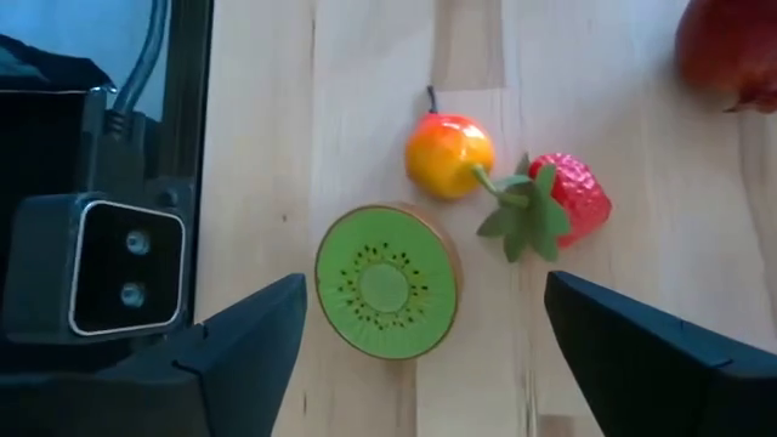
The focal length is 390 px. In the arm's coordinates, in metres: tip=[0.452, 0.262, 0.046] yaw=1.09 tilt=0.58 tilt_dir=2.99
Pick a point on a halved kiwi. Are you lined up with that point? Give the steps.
Halved kiwi: pixel (387, 298)
Going straight down, the gripper lands at: (438, 285)
Error right in the picture ≈ -0.016 m
Error up in the picture ≈ -0.004 m
Picture right, in the arm's axes = (cos(yaw), sin(yaw)) = (cos(1.09), sin(1.09)) = (0.462, 0.887)
Picture up, in the arm's axes = (-sin(yaw), cos(yaw)) = (-0.887, 0.462)
Move = error right × picture right + error up × picture up = -0.016 × (0.462, 0.887) + (-0.004) × (-0.887, 0.462) = (-0.004, -0.016) m
New position = tip + move = (0.452, 0.262) + (-0.004, -0.016) = (0.448, 0.246) m
Length of the move = √((-0.004)² + (-0.016)²) = 0.016 m
Lined up (within 0.02 m)? 0.016 < 0.02, so yes
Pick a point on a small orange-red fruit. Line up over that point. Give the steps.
Small orange-red fruit: pixel (448, 153)
Going straight down, the gripper lands at: (438, 285)
Error right in the picture ≈ 0.004 m
Error up in the picture ≈ 0.045 m
Picture right, in the arm's axes = (cos(yaw), sin(yaw)) = (cos(1.09), sin(1.09)) = (0.462, 0.887)
Picture up, in the arm's axes = (-sin(yaw), cos(yaw)) = (-0.887, 0.462)
Move = error right × picture right + error up × picture up = 0.004 × (0.462, 0.887) + 0.045 × (-0.887, 0.462) = (-0.038, 0.024) m
New position = tip + move = (0.452, 0.262) + (-0.038, 0.024) = (0.414, 0.286) m
Length of the move = √((-0.038)² + 0.024²) = 0.045 m
Lined up before moving (within 0.02 m)? 0.045 ≥ 0.02, so no
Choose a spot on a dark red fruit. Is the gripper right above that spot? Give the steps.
Dark red fruit: pixel (729, 55)
Going straight down, the gripper lands at: (438, 285)
Error right in the picture ≈ 0.093 m
Error up in the picture ≈ 0.072 m
Picture right, in the arm's axes = (cos(yaw), sin(yaw)) = (cos(1.09), sin(1.09)) = (0.462, 0.887)
Picture up, in the arm's axes = (-sin(yaw), cos(yaw)) = (-0.887, 0.462)
Move = error right × picture right + error up × picture up = 0.093 × (0.462, 0.887) + 0.072 × (-0.887, 0.462) = (-0.021, 0.116) m
New position = tip + move = (0.452, 0.262) + (-0.021, 0.116) = (0.431, 0.378) m
Length of the move = √((-0.021)² + 0.116²) = 0.118 m
Lined up (within 0.02 m)? 0.118 ≥ 0.02, so no
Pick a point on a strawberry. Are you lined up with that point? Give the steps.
Strawberry: pixel (571, 193)
Going straight down, the gripper lands at: (438, 285)
Error right in the picture ≈ 0.042 m
Error up in the picture ≈ 0.029 m
Picture right, in the arm's axes = (cos(yaw), sin(yaw)) = (cos(1.09), sin(1.09)) = (0.462, 0.887)
Picture up, in the arm's axes = (-sin(yaw), cos(yaw)) = (-0.887, 0.462)
Move = error right × picture right + error up × picture up = 0.042 × (0.462, 0.887) + 0.029 × (-0.887, 0.462) = (-0.006, 0.051) m
New position = tip + move = (0.452, 0.262) + (-0.006, 0.051) = (0.446, 0.313) m
Length of the move = √((-0.006)² + 0.051²) = 0.051 m
Lined up (within 0.02 m)? 0.051 ≥ 0.02, so no
